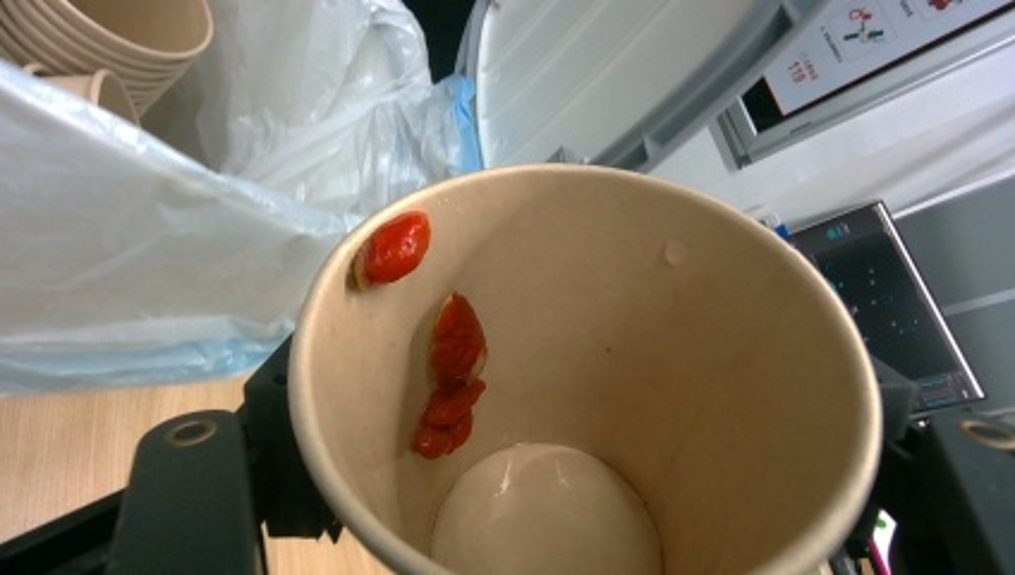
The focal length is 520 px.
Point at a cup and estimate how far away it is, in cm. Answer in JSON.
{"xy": [671, 360], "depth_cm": 11.2}
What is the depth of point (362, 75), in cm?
27.4
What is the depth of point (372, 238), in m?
0.083
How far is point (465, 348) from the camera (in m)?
0.108
